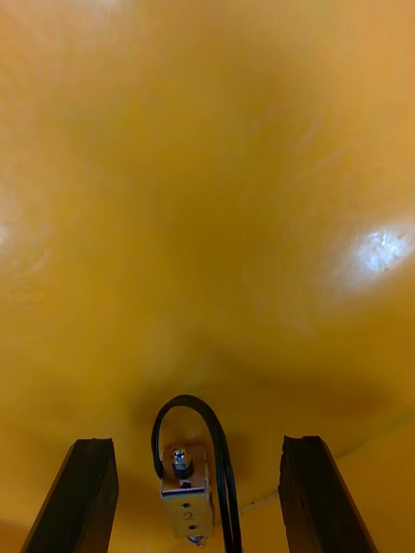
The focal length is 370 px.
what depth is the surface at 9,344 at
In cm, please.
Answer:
9.3 cm
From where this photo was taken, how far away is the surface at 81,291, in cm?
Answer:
8.7 cm
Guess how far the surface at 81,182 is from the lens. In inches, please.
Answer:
2.9 in
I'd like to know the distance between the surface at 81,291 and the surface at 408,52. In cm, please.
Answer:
8.1 cm
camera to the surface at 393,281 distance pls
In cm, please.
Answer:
9.3 cm
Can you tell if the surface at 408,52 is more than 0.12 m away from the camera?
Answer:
no
